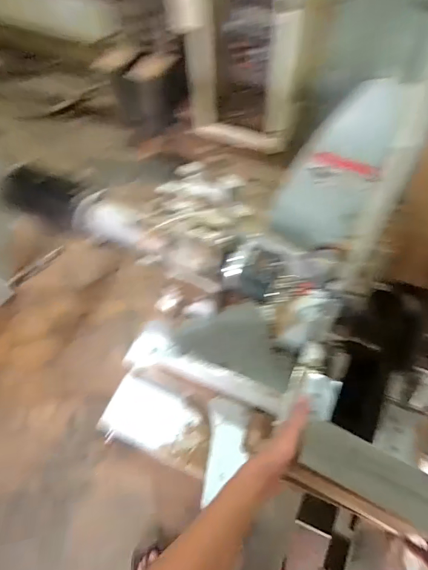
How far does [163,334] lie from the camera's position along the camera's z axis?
0.90 m

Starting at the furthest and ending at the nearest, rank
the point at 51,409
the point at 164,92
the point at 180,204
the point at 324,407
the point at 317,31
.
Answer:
1. the point at 317,31
2. the point at 164,92
3. the point at 51,409
4. the point at 180,204
5. the point at 324,407

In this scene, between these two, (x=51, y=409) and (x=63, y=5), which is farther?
(x=63, y=5)

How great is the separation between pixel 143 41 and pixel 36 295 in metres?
1.18

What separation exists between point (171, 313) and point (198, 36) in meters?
1.30

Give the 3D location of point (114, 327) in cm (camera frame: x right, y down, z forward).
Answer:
(-39.6, 17.7, 149.7)

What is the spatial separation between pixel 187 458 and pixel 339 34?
215.0cm

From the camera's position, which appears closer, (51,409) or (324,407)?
(324,407)

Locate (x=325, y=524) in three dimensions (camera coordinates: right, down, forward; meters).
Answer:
(0.228, 0.491, 0.711)

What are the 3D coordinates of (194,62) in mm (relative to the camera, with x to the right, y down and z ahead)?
(-78, -950, 1693)

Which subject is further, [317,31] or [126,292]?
[317,31]

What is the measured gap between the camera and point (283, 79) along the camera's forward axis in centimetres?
166.2

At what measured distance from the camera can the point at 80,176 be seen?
1.94m

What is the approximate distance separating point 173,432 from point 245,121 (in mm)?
1484

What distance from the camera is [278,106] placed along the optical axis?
1.73 meters

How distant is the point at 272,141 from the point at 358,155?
124.4cm

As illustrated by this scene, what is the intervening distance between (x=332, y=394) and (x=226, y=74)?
153.2 centimetres

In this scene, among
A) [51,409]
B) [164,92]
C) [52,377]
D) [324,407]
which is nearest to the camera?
[324,407]

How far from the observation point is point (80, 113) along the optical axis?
6.358 ft

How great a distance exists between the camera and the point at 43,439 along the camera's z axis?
1.34 meters

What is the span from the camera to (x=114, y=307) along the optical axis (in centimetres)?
151.5

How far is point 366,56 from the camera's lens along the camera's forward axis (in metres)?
1.98

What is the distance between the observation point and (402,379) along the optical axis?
66.7 cm
